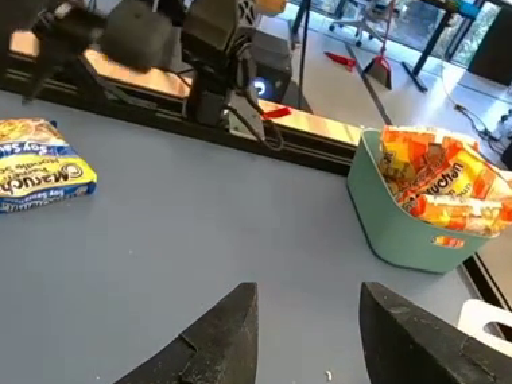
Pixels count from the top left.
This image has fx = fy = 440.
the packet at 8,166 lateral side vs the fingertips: left
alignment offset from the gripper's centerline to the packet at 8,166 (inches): 10 to the left; 1 down
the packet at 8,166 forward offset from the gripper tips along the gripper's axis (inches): 11
